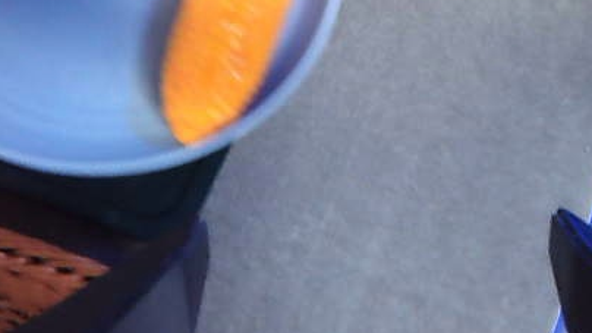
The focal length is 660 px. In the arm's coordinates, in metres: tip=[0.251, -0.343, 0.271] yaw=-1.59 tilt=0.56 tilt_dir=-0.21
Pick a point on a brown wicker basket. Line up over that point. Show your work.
Brown wicker basket: at (0, 276)
Spot straight below the gripper: (334, 209)
Error right in the image ≈ -0.148 m
Error up in the image ≈ -0.027 m
Image right, in the arm's axes = (cos(yaw), sin(yaw)) = (cos(-1.59), sin(-1.59)) = (-0.019, -1.000)
Image up, in the arm's axes = (-sin(yaw), cos(yaw)) = (1.000, -0.019)
Move = error right * image right + error up * image up = -0.148 * (-0.019, -1.000) + (-0.027) * (1.000, -0.019) = (-0.024, 0.149) m
New position = tip + move = (0.251, -0.343) + (-0.024, 0.149) = (0.227, -0.194) m
Distance to move = sqrt((-0.024)^2 + 0.149^2) = 0.151 m
Lined up to begin with (within 0.02 m)? 0.151 >= 0.02, so no
